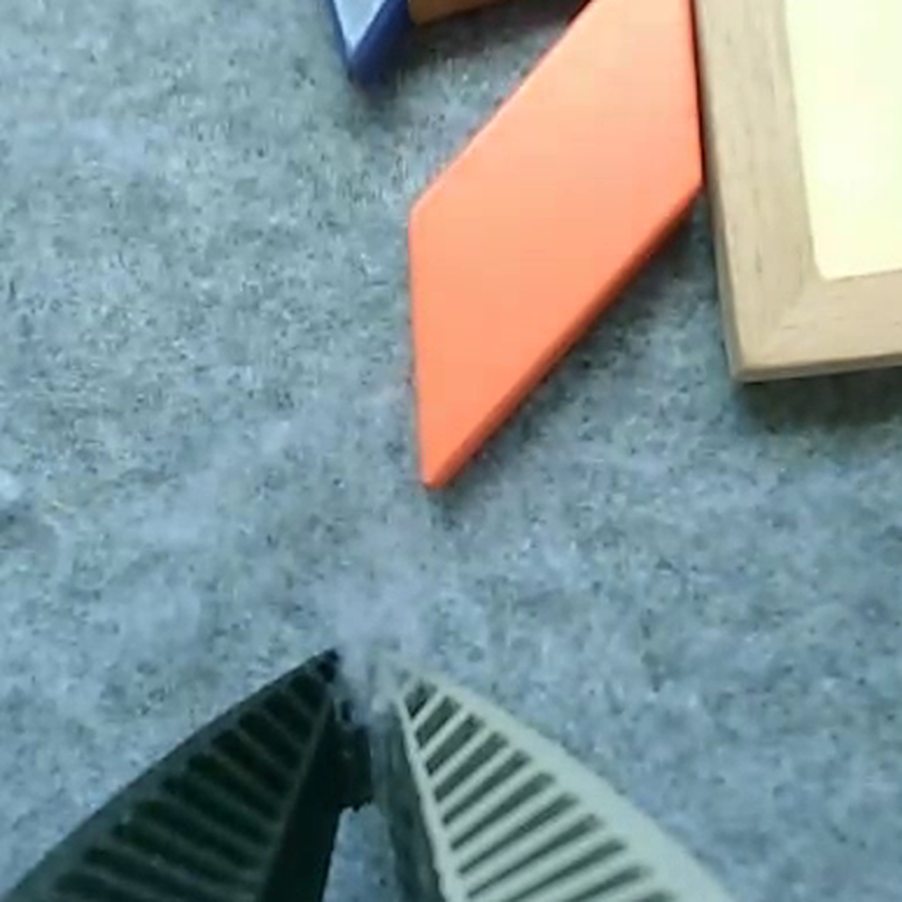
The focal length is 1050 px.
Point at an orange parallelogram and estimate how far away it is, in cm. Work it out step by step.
Location: (560, 215)
Edges: (469, 145), (628, 282)
Span in pixels = √((628 − 469)² + (282 − 145)²) = 210 px
Actual span ≈ 2.6 cm
Depth = focal length × actual span ÷ span in pixels = 1050 × 2.6 ÷ 210 = 13.0 cm
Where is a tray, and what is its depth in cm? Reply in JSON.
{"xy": [784, 306], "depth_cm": 12.5}
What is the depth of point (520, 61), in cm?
13.8
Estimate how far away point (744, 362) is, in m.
0.125
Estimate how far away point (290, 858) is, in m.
0.100
